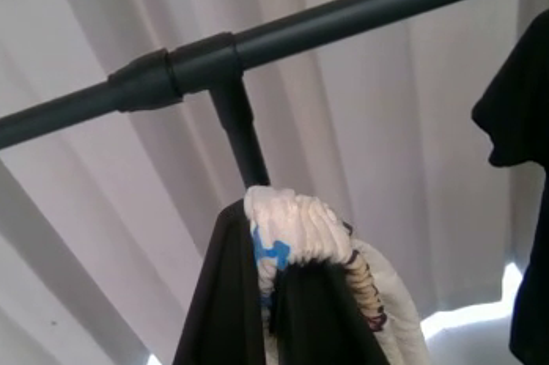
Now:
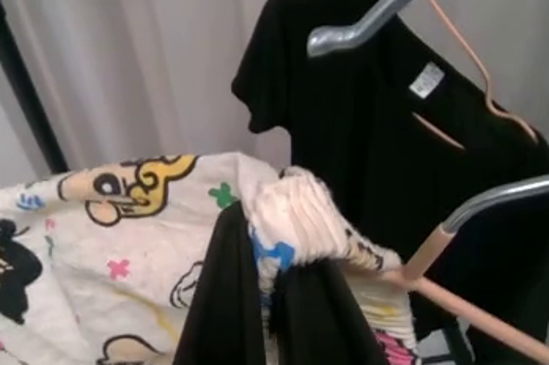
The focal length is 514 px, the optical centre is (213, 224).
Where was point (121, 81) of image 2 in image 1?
[276, 142]
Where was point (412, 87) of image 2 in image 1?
out of view
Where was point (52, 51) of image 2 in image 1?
[205, 123]
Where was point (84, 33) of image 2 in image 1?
hidden
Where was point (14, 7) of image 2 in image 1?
hidden
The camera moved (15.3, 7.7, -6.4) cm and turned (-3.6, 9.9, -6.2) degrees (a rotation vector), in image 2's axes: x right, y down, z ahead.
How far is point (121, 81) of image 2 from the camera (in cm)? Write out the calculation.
Same point in image 1: (276, 142)
Lens distortion: small
With the camera's turn undone = (276, 142) rotated by (3.6, -9.9, 6.2) degrees = (197, 112)
Parallax in x = 197 - 121 = 76 px
Pixels from centre = 197 - 213 = -16 px
Depth = (focal length × move right - pixels from centre × move ahead) / parallax = (514 × 15.3 - (-16) × (-6.4)) / 76 = (7864.2 - 102.4) / 76 = 7761.8 / 76 = 102.1 cm
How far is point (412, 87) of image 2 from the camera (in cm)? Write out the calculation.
Same point in image 1: out of view, so can't triangulate
Depth ≈ 51.0 cm
